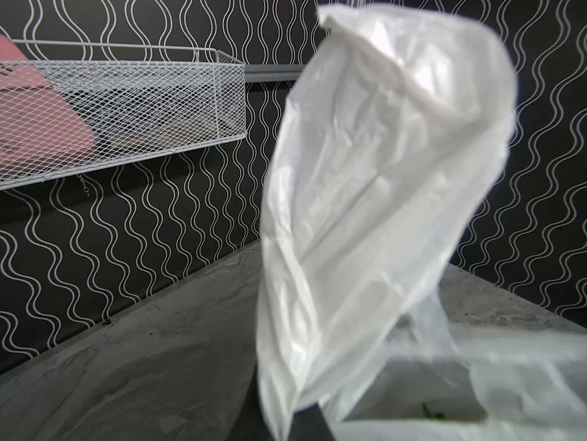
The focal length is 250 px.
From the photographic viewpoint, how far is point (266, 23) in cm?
50.5

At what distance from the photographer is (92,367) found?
1.280ft

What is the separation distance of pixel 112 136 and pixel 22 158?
0.08 m

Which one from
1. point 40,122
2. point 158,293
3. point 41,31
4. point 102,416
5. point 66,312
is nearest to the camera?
point 40,122

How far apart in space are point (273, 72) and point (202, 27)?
0.17 metres

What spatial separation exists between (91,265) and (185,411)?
10.92 inches

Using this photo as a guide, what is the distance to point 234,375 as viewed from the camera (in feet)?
1.31

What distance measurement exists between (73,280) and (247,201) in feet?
1.19

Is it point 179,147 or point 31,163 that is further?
point 179,147

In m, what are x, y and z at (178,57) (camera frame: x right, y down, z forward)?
(-0.195, -0.258, 0.396)

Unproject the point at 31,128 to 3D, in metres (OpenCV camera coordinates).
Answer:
(-0.252, -0.083, 0.222)

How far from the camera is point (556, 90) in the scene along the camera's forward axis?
461 mm

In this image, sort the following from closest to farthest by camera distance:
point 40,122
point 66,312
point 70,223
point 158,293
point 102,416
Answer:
1. point 40,122
2. point 102,416
3. point 70,223
4. point 66,312
5. point 158,293

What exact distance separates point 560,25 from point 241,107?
0.57 meters

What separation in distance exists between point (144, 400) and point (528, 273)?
2.575 ft

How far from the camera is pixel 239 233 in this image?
63.9cm

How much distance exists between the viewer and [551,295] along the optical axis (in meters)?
0.56

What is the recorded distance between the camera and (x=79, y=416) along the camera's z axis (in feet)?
1.11

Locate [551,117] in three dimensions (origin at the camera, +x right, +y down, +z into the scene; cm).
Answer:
(48.8, -18.3, 47.7)

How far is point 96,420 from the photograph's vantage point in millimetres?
338

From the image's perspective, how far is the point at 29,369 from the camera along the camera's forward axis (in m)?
0.38

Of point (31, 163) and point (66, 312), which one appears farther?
point (66, 312)

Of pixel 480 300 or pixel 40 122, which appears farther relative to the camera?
pixel 480 300
